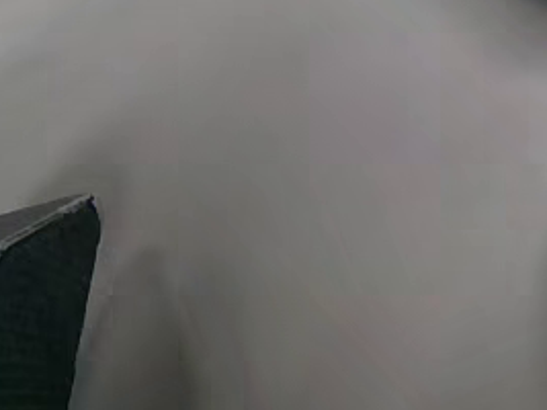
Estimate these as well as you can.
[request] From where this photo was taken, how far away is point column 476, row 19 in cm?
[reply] around 12.9 cm
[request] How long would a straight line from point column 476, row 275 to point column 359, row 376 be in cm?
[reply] around 2.0 cm
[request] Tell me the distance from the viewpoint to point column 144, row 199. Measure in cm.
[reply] around 11.4 cm
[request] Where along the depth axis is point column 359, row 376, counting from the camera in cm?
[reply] around 9.9 cm
